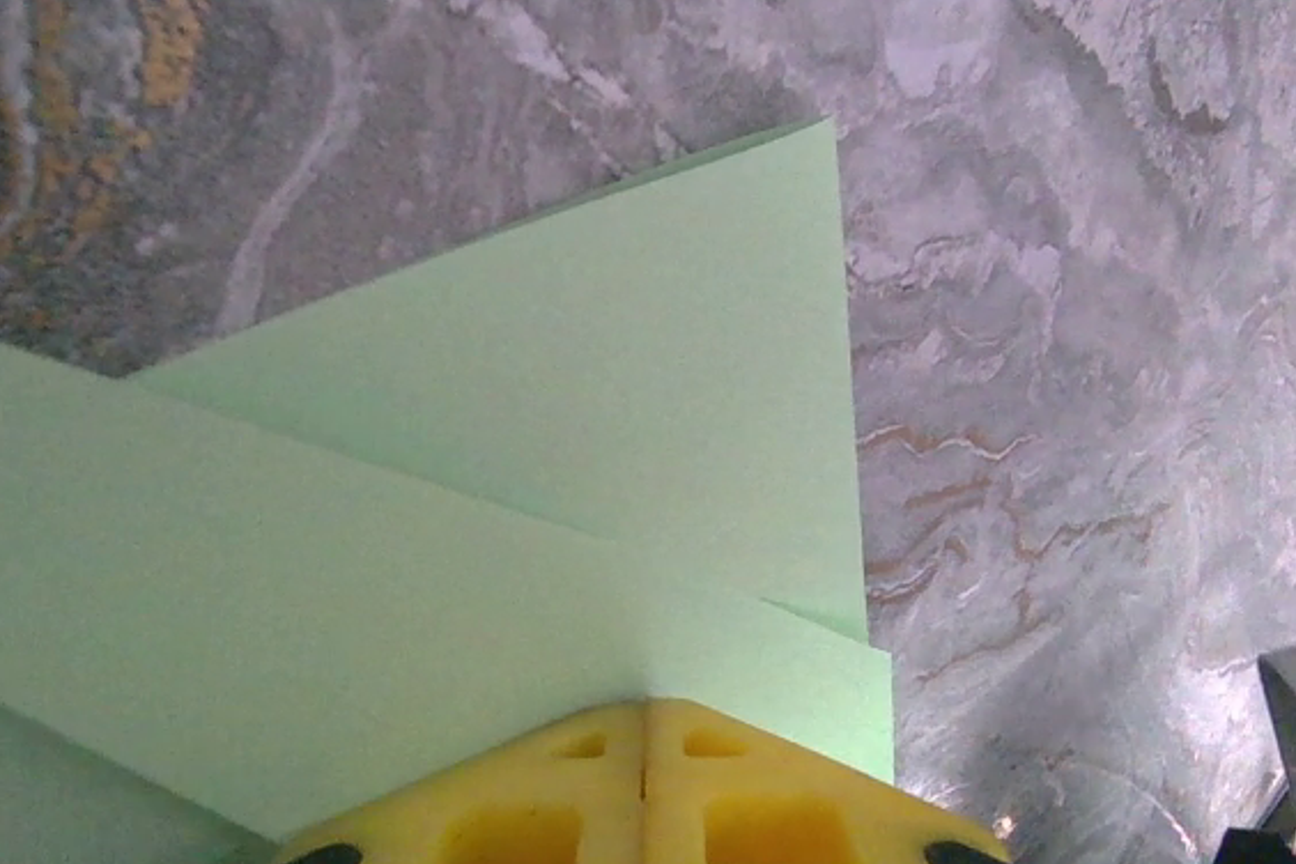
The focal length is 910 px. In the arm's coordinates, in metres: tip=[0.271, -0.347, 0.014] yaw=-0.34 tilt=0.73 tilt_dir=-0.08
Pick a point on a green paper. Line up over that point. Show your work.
Green paper: at (286, 628)
Where the gripper would land: (629, 747)
Error right in the picture: about -0.034 m
Error up in the picture: about 0.028 m
Picture right, in the arm's axes = (cos(yaw), sin(yaw)) = (cos(-0.34), sin(-0.34)) = (0.943, -0.333)
Picture up, in the arm's axes = (-sin(yaw), cos(yaw)) = (0.333, 0.943)
Move = error right * picture right + error up * picture up = -0.034 * (0.943, -0.333) + 0.028 * (0.333, 0.943) = (-0.023, 0.038) m
Target = tip + move = (0.271, -0.347) + (-0.023, 0.038) = (0.248, -0.309) m
Length of the move = sqrt((-0.023)^2 + 0.038^2) = 0.044 m
Lined up to begin with (within 0.02 m)? 0.044 >= 0.02, so no
